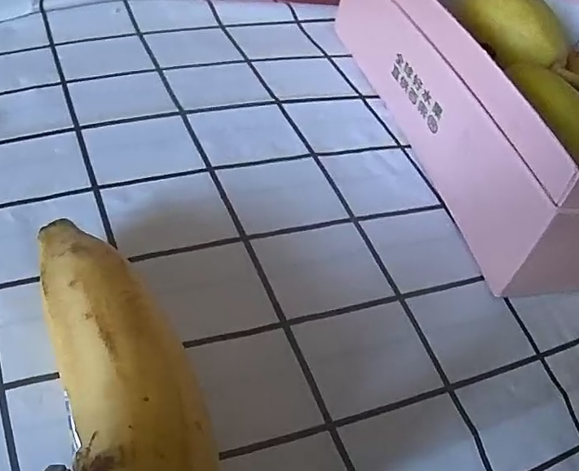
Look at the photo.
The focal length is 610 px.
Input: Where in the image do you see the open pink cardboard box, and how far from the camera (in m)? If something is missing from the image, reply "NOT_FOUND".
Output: (484, 127), 0.23 m
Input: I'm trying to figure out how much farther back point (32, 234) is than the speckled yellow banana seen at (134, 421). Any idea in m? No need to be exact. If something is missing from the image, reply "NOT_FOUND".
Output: 0.08 m
